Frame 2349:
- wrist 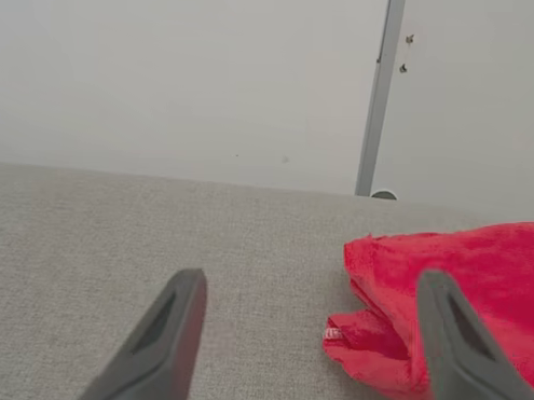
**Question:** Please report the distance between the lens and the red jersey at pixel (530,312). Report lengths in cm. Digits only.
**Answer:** 30.4

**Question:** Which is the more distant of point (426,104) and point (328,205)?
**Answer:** point (426,104)

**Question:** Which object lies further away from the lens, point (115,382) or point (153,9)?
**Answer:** point (153,9)

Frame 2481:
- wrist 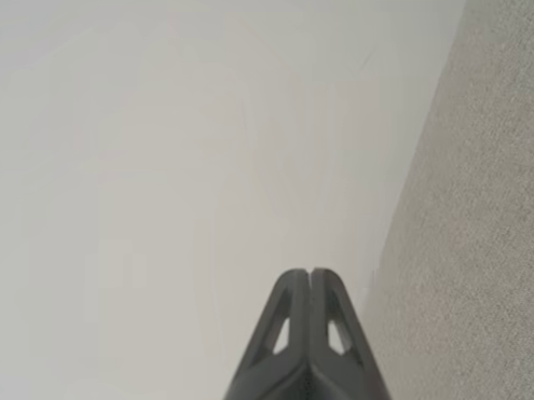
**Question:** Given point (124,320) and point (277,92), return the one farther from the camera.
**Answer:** point (124,320)

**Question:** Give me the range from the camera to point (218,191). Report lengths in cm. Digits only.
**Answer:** 66.3

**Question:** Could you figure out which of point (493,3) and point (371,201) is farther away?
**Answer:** point (371,201)

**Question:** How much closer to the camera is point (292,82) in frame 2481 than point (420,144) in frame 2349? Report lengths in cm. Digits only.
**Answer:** 16.8

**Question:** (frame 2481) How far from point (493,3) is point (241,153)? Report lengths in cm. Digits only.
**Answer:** 38.5

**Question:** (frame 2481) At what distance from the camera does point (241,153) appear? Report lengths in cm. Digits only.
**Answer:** 64.5

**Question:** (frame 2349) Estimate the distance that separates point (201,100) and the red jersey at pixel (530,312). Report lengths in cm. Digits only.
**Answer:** 49.4

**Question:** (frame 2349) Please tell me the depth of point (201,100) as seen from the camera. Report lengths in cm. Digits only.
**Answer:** 69.0

